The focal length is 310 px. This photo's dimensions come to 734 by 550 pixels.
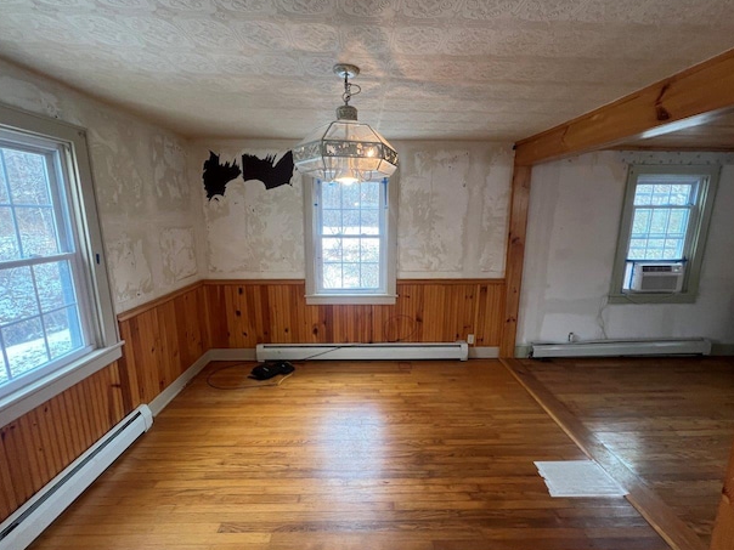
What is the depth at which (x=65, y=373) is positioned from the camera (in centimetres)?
180

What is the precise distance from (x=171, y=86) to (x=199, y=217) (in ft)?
5.47

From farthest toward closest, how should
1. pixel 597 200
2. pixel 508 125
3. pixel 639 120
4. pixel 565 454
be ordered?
pixel 597 200
pixel 508 125
pixel 565 454
pixel 639 120

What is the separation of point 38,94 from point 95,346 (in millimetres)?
1498

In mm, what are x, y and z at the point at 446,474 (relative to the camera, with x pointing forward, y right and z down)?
(1972, 500, 1248)

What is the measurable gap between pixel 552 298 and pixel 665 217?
4.84 ft

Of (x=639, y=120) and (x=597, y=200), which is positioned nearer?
(x=639, y=120)

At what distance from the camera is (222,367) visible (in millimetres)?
3402

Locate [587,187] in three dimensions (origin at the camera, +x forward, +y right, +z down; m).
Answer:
(3.30, 2.34, -0.93)

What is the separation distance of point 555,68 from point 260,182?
2.67 metres

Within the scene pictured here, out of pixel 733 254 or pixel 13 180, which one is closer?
pixel 13 180

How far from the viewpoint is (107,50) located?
1.39 metres

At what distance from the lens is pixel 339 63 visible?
1467 mm

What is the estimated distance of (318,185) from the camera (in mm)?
3301

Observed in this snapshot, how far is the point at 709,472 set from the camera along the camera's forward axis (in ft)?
6.44

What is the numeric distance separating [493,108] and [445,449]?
2.38 m

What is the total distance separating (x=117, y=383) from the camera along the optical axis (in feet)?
7.31

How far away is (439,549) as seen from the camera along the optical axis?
5.00ft

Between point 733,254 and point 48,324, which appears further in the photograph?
point 733,254

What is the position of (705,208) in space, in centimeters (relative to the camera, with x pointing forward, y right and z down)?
(333, 364, -72)

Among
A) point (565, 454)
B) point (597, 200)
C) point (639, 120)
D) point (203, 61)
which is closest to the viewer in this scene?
point (203, 61)

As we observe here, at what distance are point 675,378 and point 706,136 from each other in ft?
7.55

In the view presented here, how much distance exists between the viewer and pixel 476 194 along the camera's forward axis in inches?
131
